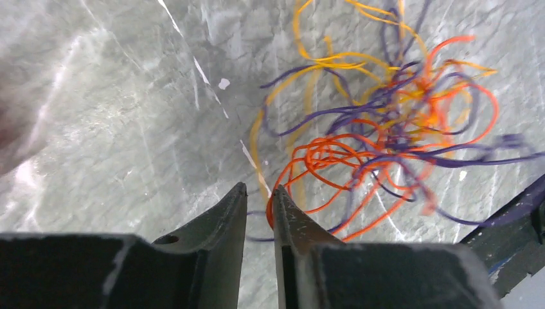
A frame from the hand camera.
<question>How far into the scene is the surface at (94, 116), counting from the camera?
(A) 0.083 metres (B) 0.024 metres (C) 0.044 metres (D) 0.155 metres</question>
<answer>(D)</answer>
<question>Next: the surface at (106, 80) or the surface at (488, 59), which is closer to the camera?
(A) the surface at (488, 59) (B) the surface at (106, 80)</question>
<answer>(B)</answer>
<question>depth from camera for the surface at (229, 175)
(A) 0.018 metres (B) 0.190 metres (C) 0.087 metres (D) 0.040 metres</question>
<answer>(B)</answer>
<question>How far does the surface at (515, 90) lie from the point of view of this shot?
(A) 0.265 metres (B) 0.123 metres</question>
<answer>(A)</answer>
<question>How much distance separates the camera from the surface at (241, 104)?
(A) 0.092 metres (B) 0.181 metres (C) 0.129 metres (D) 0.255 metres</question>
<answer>(B)</answer>
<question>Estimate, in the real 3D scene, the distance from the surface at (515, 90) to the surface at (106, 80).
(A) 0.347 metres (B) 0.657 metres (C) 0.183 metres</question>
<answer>(A)</answer>
